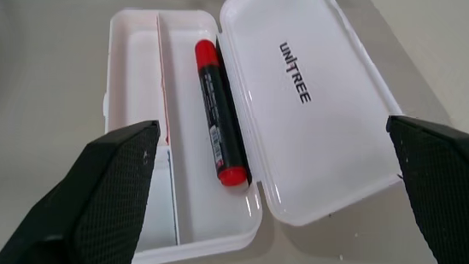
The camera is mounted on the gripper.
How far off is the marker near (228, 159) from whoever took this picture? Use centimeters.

21.0 centimeters

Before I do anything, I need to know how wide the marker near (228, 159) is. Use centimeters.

1.6 centimeters

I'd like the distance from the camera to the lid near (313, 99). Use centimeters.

20.7 centimeters

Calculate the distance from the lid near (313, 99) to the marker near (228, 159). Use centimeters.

6.4 centimeters

